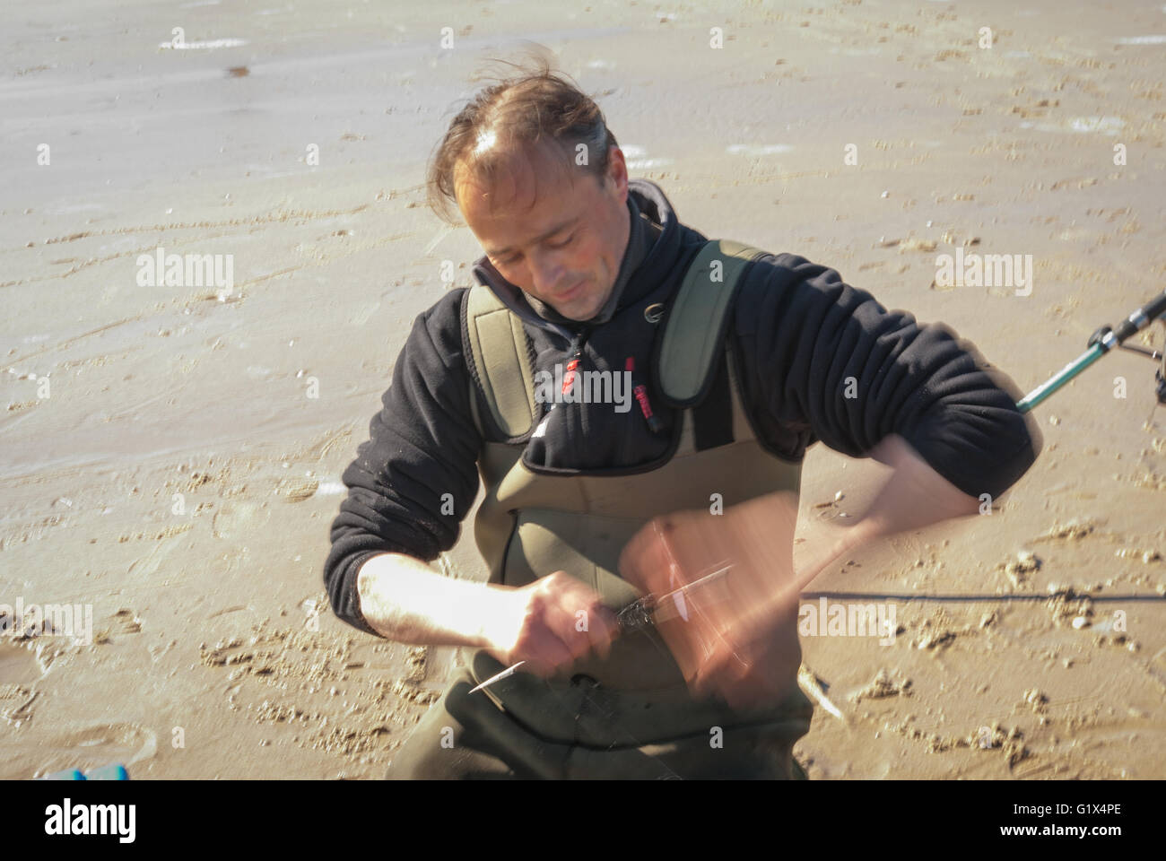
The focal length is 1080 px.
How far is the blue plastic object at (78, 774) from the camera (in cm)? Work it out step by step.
Endpoints: (38, 778), (129, 778)
Actual size ≈ 17.4 cm
Size in the image = 129 − 38 = 91 px
Depth = focal length × actual size ÷ size in the image = 1080 × 17.4 ÷ 91 = 206.5 cm
